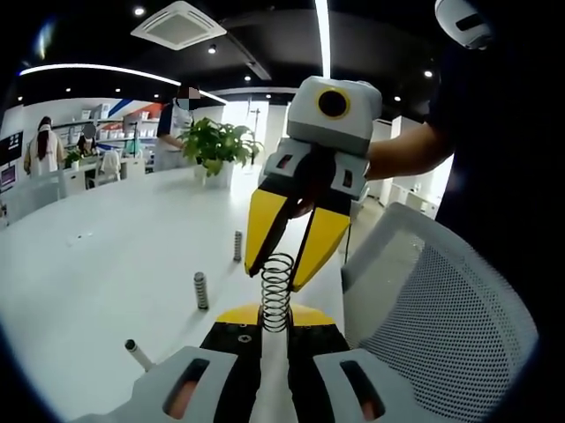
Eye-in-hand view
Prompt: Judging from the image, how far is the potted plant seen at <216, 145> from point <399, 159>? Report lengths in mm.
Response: 720 mm

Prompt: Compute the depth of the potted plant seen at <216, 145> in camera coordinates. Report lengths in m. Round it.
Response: 0.75 m

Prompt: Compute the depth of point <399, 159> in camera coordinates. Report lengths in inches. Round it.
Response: 10 in

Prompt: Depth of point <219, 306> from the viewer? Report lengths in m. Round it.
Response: 0.22 m

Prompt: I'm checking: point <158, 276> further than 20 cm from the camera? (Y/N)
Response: Y

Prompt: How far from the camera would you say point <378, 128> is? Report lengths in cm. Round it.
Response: 458 cm

